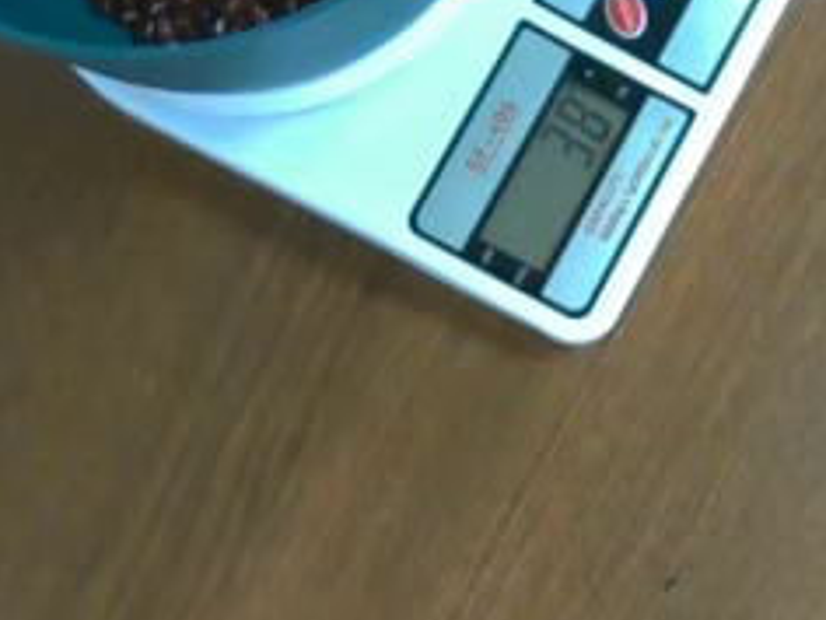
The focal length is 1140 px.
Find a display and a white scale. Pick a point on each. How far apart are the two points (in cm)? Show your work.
Display: pixel (575, 138), depth: about 31.7 cm
White scale: pixel (498, 148), depth: about 31.5 cm
Offset in the image plane: about 2.2 cm
Depth offset = 31.7 - 31.5 = 0.2 cm
Straight-line distance = sqrt(offset in the image plane^2 + depth offset^2) = sqrt(2.2^2 + 0.2^2) = 2.2 cm
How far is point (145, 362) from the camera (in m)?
0.33
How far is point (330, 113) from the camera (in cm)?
31.6
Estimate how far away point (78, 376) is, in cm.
33.2
